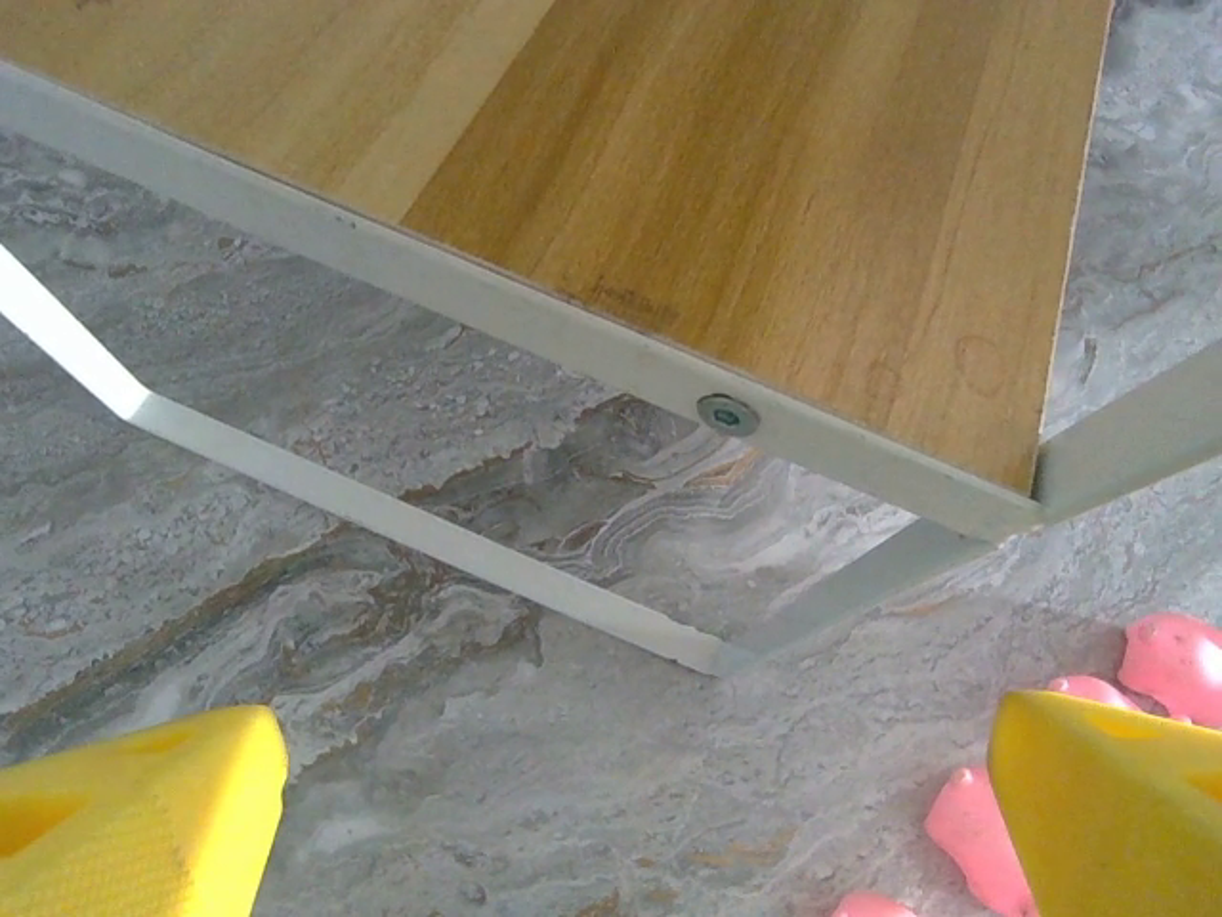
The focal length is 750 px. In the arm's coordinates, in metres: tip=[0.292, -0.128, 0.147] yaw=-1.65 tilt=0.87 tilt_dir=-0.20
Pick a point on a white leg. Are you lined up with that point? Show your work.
White leg: pixel (1159, 428)
Spot straight below the gripper: (568, 768)
Error right in the image ≈ 0.045 m
Error up in the image ≈ 0.026 m
Image right, in the arm's axes = (cos(yaw), sin(yaw)) = (cos(-1.65), sin(-1.65)) = (-0.079, -0.997)
Image up, in the arm's axes = (-sin(yaw), cos(yaw)) = (0.997, -0.079)
Move = error right · image right + error up · image up = 0.045 · (-0.079, -0.997) + 0.026 · (0.997, -0.079) = (0.022, -0.047) m
New position = tip + move = (0.292, -0.128) + (0.022, -0.047) = (0.314, -0.175) m
Length of the move = √(0.022² + (-0.047)²) = 0.052 m
Lined up (within 0.02 m)? 0.052 ≥ 0.02, so no
